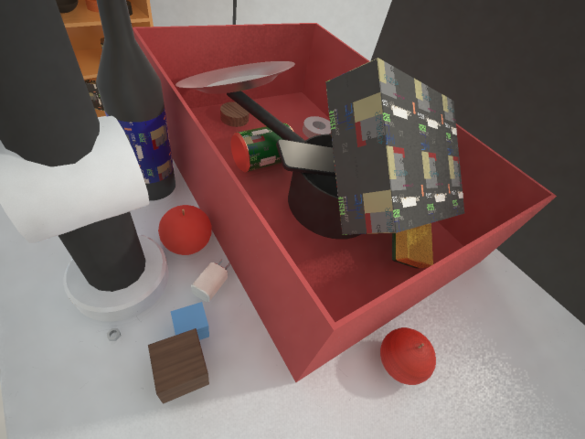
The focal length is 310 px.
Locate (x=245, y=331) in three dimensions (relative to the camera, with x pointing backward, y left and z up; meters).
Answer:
(-0.410, 0.062, -0.147)

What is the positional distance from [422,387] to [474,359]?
3.85 inches

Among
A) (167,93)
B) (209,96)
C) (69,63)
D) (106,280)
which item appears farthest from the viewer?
(209,96)

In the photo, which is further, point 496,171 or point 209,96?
point 209,96

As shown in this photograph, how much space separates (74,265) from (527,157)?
89.7cm

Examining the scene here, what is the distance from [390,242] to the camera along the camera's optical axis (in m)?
0.551

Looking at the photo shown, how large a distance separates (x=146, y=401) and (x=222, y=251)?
0.695 feet

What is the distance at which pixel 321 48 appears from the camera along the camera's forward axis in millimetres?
731

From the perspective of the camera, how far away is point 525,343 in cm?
47.1

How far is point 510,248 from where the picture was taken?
0.817 meters

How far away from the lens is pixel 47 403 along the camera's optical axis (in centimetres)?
32.6

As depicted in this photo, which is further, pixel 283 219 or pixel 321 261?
pixel 283 219

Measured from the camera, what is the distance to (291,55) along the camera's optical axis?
2.446 ft

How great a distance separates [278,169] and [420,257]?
31.0 centimetres

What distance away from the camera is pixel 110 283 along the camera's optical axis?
365 mm

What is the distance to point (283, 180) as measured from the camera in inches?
23.86

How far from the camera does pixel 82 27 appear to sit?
184.9 centimetres

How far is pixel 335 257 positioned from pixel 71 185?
1.212 feet

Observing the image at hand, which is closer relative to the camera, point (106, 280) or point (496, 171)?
point (106, 280)

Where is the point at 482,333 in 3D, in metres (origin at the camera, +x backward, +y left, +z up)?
(-0.470, -0.285, -0.171)

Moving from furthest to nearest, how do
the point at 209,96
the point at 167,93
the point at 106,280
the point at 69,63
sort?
the point at 209,96 → the point at 167,93 → the point at 106,280 → the point at 69,63

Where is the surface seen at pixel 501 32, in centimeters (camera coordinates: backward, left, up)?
(-68.0, -45.4, 40.6)

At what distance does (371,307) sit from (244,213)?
0.166 metres
